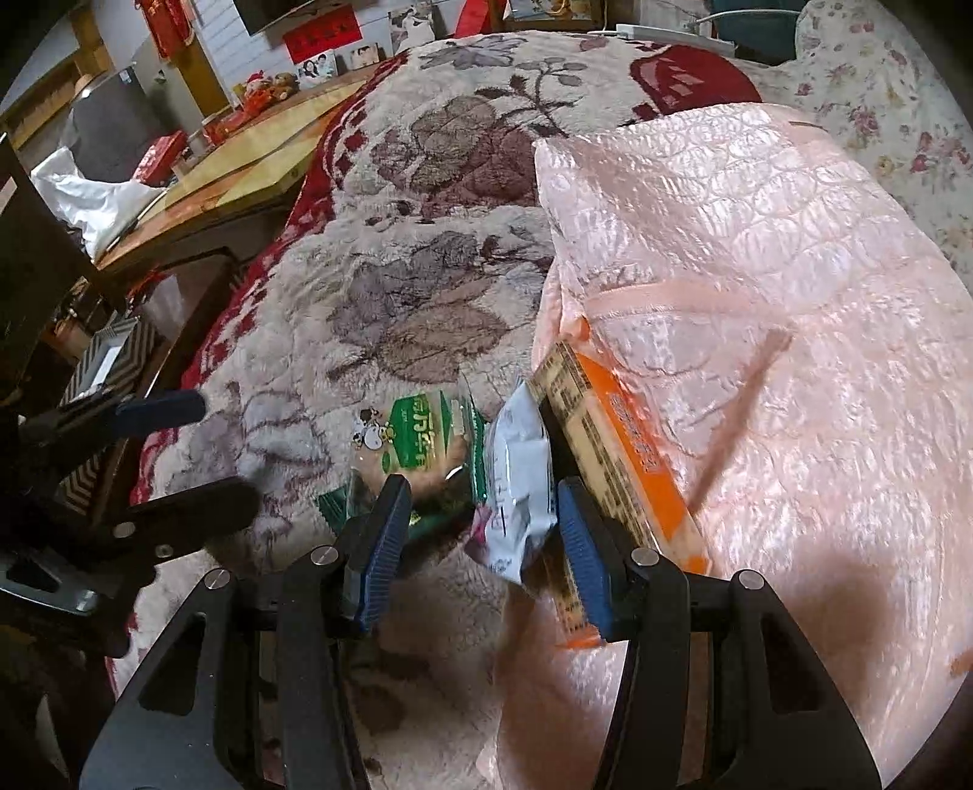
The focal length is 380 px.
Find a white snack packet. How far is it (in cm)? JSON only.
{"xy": [517, 480], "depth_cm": 11.6}
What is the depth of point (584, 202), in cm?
12.7
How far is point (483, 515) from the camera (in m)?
0.127
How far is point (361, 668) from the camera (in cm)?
13.6
